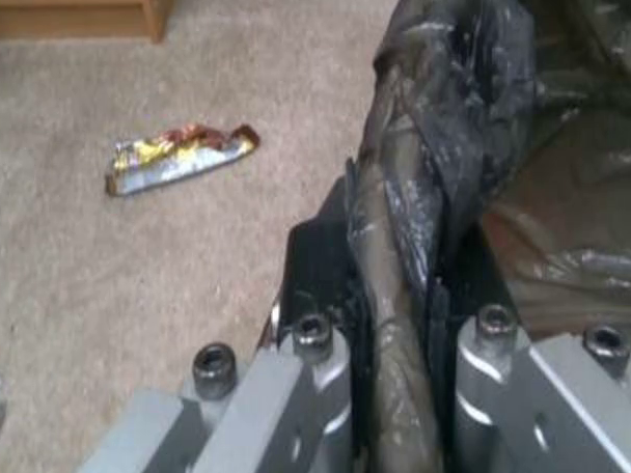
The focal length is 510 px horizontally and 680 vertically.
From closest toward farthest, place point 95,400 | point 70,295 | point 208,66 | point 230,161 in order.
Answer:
point 95,400 → point 70,295 → point 230,161 → point 208,66

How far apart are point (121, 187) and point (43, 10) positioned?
32.9cm

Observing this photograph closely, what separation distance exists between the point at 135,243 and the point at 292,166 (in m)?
0.216

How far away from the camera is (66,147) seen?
0.726m

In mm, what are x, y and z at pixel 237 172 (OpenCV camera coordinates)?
(-108, -66, 695)

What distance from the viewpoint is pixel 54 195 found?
685 mm

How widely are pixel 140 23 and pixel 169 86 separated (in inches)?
4.59

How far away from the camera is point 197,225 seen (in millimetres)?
655

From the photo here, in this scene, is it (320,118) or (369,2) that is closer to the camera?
(320,118)

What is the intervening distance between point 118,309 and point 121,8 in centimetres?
40.9

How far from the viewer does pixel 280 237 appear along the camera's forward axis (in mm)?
641

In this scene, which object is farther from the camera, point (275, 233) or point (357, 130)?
point (357, 130)

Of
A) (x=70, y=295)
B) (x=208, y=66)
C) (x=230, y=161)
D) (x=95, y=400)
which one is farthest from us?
(x=208, y=66)

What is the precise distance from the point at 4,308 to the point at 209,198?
256 millimetres

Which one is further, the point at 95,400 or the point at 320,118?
the point at 320,118

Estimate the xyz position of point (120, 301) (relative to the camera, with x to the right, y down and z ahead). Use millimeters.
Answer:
(-230, 57, 606)

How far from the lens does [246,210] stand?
0.663 metres

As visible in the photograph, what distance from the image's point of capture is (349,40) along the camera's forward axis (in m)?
0.821

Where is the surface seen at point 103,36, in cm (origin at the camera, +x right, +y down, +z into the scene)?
(-35.7, -25.2, 84.1)

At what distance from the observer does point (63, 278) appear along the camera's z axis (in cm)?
62.3

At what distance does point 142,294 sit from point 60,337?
3.71 inches

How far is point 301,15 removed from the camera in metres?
0.856

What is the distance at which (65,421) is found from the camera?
54.0 cm
